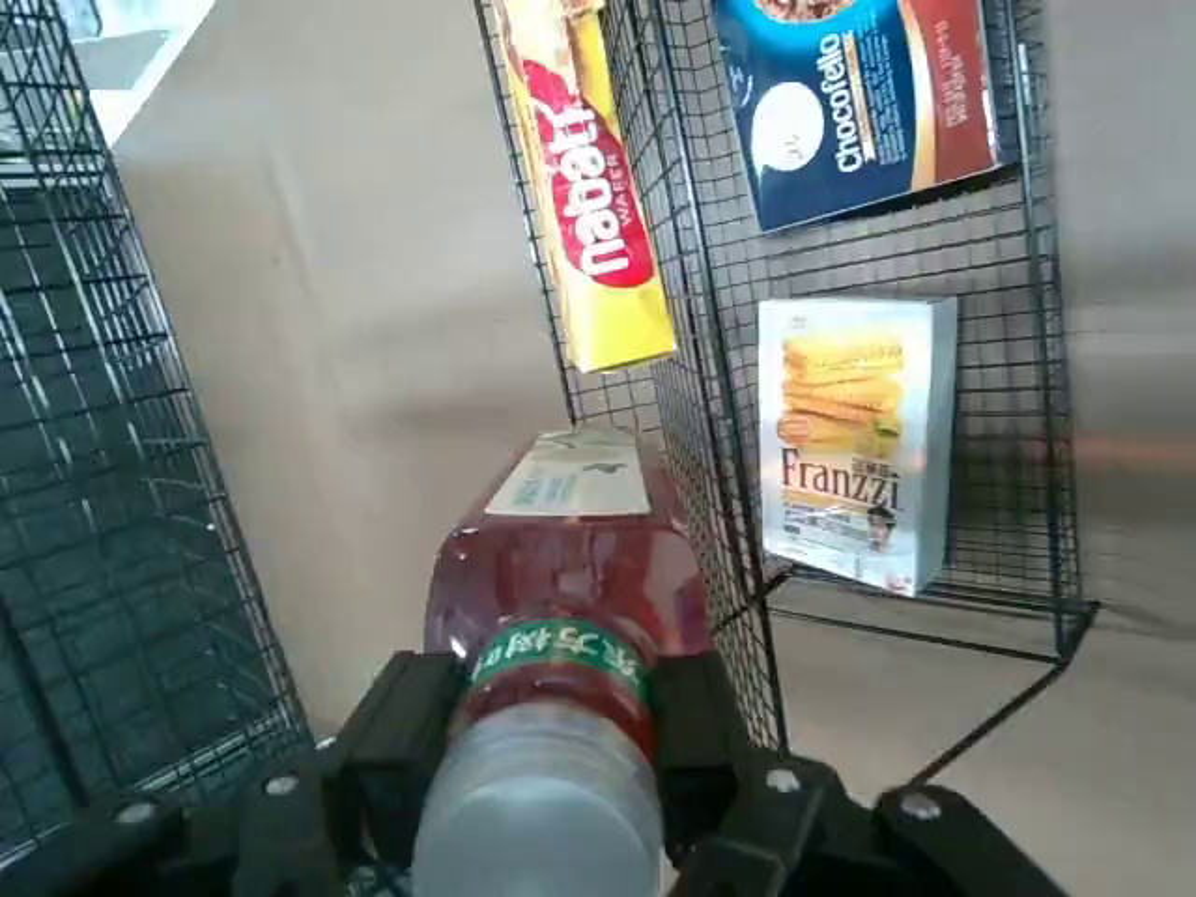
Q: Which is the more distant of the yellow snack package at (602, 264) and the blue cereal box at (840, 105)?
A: The blue cereal box
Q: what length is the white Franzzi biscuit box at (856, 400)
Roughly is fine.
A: Around 0.16 metres
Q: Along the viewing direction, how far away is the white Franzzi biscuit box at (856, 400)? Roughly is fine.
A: Around 0.38 metres
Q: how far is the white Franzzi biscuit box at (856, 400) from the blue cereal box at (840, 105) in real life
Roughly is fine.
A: Around 0.14 metres
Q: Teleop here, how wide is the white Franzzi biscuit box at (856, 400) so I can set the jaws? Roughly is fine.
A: Around 0.10 metres
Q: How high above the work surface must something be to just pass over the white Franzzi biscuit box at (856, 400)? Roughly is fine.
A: Around 0.05 metres
